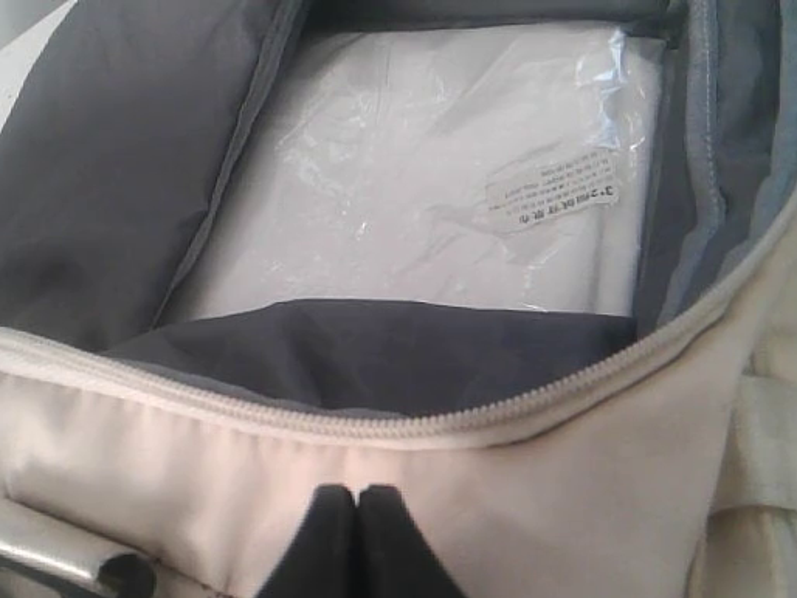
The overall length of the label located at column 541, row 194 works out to 0.05 meters.
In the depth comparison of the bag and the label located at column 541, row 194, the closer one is the bag.
